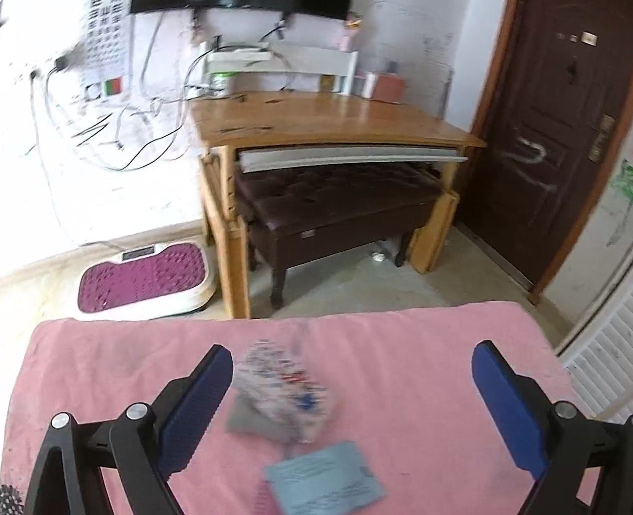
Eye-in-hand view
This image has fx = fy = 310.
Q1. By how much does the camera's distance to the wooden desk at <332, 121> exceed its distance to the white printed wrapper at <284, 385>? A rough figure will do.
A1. 75 centimetres.

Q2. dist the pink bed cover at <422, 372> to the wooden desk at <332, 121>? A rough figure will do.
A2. 90 centimetres.

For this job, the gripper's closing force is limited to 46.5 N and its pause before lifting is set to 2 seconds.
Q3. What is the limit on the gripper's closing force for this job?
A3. The closing force is limited to 46.5 N.

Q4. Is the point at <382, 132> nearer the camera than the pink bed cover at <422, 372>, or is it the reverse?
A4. The pink bed cover at <422, 372>.

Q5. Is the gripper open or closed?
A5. Open

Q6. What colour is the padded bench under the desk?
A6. The padded bench is dark brown.

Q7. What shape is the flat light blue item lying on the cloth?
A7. Roughly rectangular

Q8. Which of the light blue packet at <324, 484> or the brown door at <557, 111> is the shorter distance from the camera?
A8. The light blue packet.

